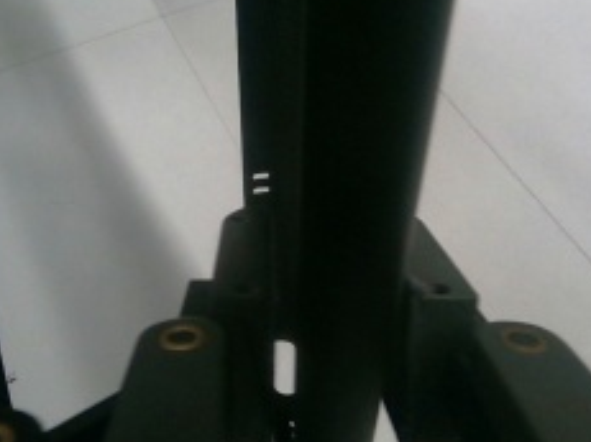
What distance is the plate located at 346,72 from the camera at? The camera is 2.0 in from the plate located at 346,72.
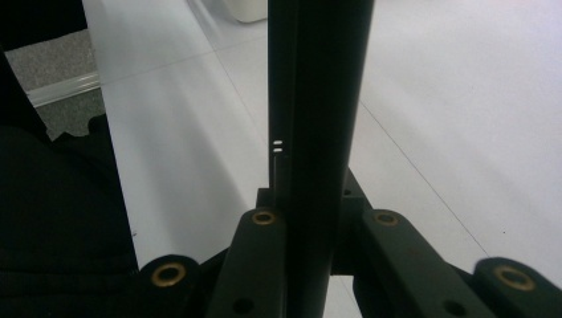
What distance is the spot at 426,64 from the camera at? The camera is 10.8 in from the spot at 426,64.
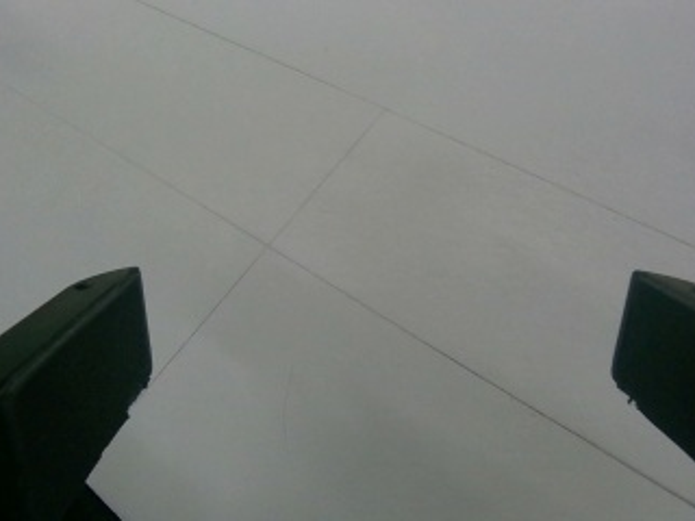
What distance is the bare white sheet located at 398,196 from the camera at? The camera is 8.3 in from the bare white sheet located at 398,196.
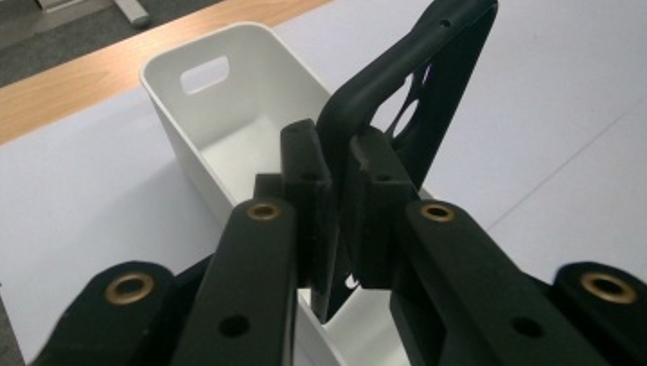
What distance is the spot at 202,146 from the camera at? The camera is 12.8 in from the spot at 202,146.
